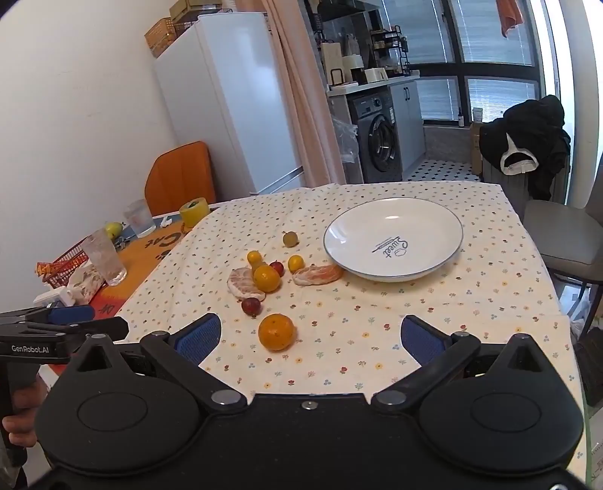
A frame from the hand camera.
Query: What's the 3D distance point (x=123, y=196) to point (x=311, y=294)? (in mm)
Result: The segment joining point (x=123, y=196) and point (x=311, y=294) has a length of 1304 millimetres.
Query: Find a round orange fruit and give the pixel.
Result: (x=276, y=332)
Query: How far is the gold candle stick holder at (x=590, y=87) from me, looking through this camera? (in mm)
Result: I can't spot any gold candle stick holder.
